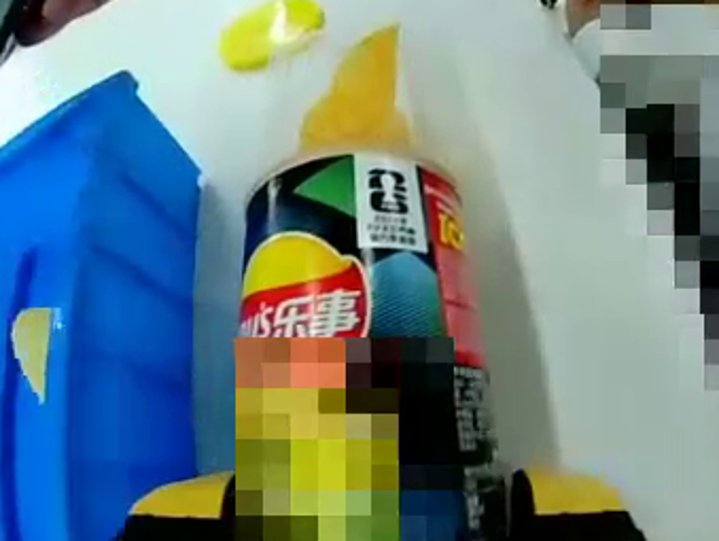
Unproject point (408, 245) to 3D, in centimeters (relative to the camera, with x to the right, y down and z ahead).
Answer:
(1.1, -0.6, 10.1)

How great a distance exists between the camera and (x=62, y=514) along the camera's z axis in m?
0.08

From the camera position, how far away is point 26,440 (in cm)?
18.0

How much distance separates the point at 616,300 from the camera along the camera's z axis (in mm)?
138

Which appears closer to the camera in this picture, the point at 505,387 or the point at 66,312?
the point at 66,312

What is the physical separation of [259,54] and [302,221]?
0.19 m

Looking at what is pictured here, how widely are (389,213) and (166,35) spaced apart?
0.32 meters

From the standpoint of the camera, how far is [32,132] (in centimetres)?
16.3

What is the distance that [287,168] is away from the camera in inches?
4.34

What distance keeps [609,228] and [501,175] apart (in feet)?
0.16

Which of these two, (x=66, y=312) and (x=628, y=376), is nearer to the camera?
(x=66, y=312)

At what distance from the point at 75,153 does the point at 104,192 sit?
71 millimetres

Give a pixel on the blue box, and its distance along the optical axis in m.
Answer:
(56, 385), 0.096 m

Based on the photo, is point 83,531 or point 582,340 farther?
point 582,340

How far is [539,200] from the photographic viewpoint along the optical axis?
0.16 m

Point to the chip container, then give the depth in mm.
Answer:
(363, 321), 92 mm

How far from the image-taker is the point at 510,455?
12.9cm

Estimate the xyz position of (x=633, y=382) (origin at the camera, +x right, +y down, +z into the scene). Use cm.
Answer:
(9.1, 3.8, 12.6)

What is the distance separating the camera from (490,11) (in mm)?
216
